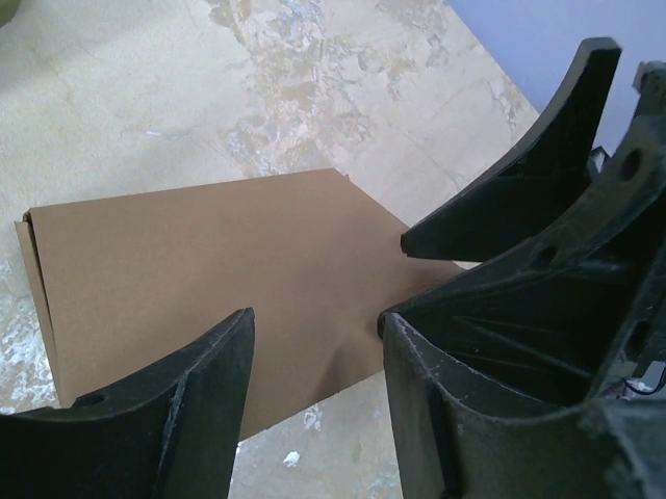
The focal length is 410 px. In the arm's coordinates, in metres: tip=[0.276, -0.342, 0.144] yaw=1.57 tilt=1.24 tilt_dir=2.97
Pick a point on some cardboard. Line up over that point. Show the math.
Cardboard: at (132, 274)
Where the gripper would land: (293, 329)
Offset right in the image ~ -0.064 m
Offset up in the image ~ 0.024 m
Image right, in the arm's axes = (cos(yaw), sin(yaw)) = (cos(1.57), sin(1.57)) = (0.001, 1.000)
Image up, in the arm's axes = (-sin(yaw), cos(yaw)) = (-1.000, 0.001)
Move = offset right * image right + offset up * image up = -0.064 * (0.001, 1.000) + 0.024 * (-1.000, 0.001) = (-0.024, -0.064) m
Goal = tip + move = (0.276, -0.342) + (-0.024, -0.064) = (0.252, -0.406) m
Distance to move = sqrt((-0.024)**2 + (-0.064)**2) = 0.068 m
Lined up before the move (within 0.02 m)? 0.068 >= 0.02, so no
